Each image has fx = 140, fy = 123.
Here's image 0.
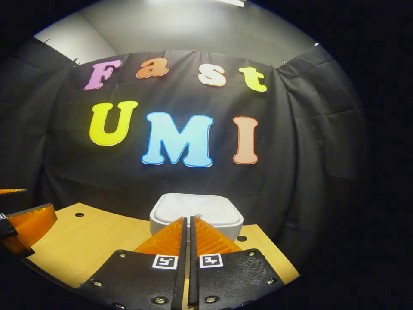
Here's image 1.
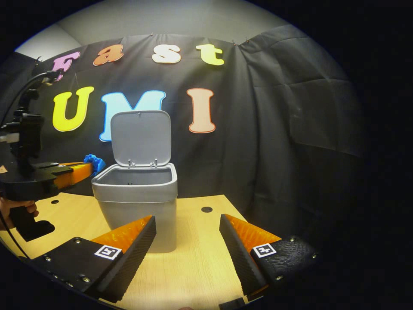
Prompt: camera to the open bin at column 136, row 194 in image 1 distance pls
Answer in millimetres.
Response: 241 mm

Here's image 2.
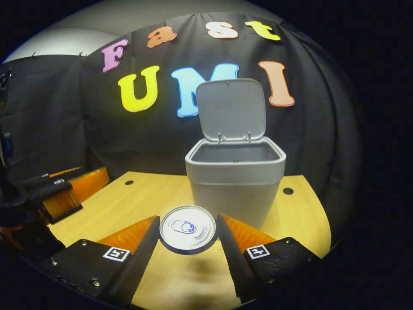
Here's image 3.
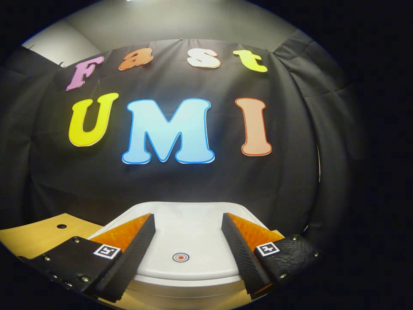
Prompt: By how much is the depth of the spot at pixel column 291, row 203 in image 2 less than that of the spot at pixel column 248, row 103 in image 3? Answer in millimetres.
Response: 118 mm

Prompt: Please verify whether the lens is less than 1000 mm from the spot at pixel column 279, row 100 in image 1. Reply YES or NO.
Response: YES

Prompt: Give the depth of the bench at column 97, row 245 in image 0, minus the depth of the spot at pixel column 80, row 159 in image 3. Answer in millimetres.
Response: -167 mm

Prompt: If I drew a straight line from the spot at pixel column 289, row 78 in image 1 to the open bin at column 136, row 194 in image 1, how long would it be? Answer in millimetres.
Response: 949 mm

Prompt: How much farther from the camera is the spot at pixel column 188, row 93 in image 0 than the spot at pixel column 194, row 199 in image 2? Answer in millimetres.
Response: 410 mm

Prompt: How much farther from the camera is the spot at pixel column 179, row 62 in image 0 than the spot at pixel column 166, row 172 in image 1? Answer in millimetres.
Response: 270 mm

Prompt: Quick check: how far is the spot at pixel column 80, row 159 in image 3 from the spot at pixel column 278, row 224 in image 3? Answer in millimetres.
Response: 1032 mm

